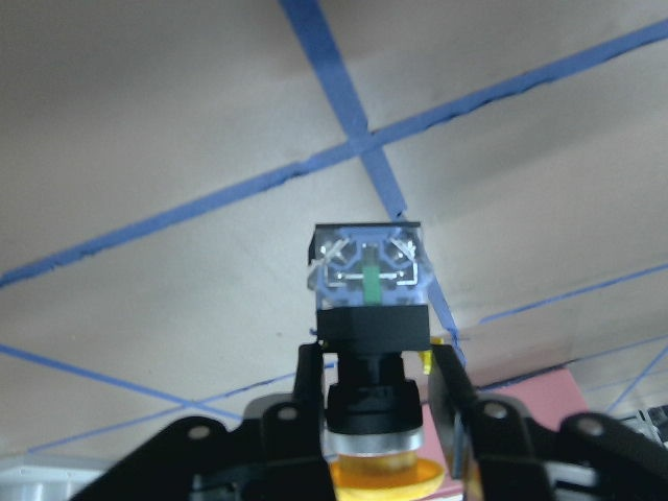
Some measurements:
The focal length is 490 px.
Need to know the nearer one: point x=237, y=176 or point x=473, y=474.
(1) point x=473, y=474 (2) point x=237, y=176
1

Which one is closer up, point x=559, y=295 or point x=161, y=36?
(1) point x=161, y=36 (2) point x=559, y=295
1

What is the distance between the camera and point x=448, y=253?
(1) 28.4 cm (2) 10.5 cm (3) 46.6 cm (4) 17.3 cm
1

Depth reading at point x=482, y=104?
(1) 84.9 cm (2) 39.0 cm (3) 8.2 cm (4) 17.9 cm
4

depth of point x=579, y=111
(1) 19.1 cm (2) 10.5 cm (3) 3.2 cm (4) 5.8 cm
1

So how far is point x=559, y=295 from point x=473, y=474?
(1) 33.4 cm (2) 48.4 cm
1

